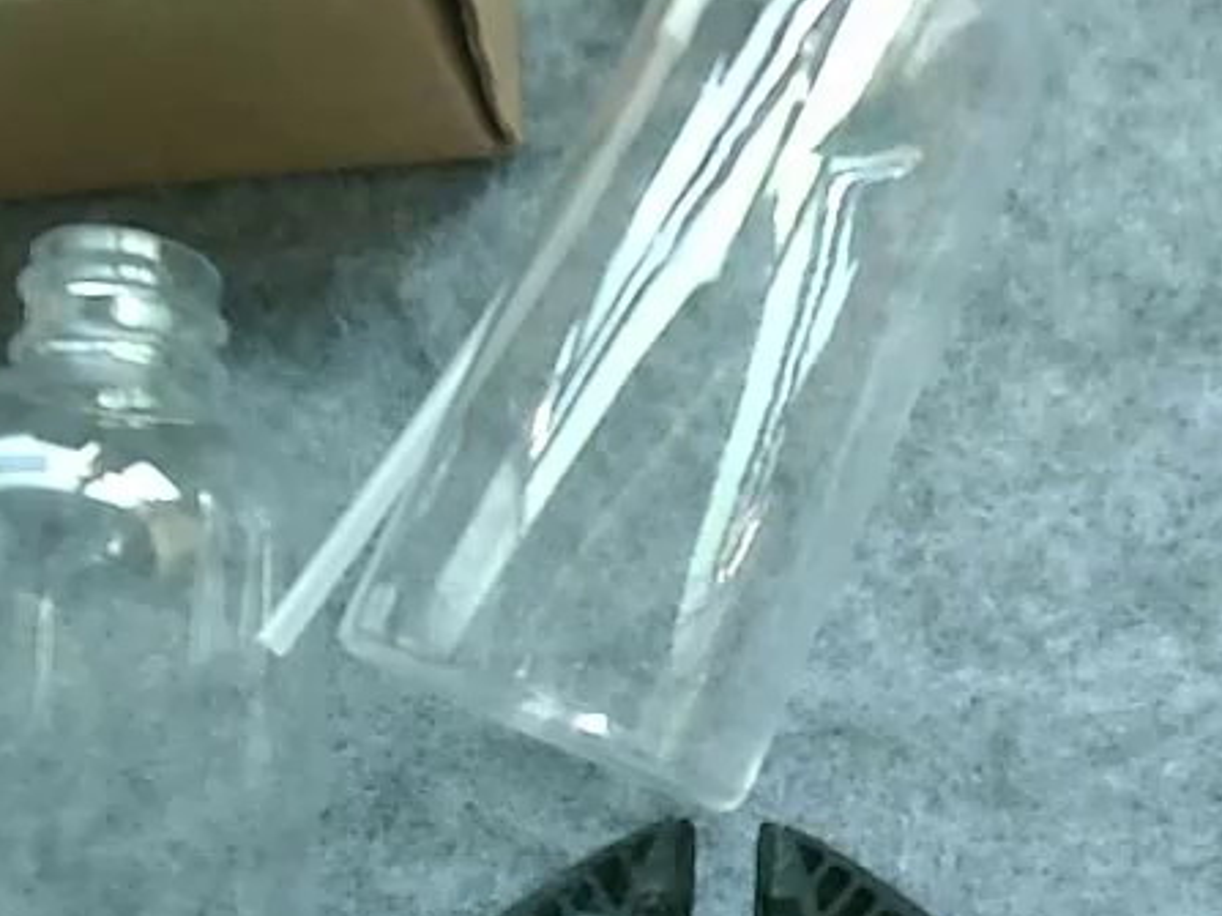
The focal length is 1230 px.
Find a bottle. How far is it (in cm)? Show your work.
Pixel: (638, 477)
Opposite edges: (530, 257), (903, 420)
Apparent span = sqrt((903 - 530)^2 + (420 - 257)^2) = 407 px
Actual span ≈ 4.9 cm
Depth = focal length * actual span / apparent span = 1230 * 4.9 / 407 = 14.8 cm
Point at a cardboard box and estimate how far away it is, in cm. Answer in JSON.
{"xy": [36, 80], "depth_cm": 12.7}
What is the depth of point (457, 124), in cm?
14.2
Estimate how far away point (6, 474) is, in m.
0.11
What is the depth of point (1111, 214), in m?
0.15
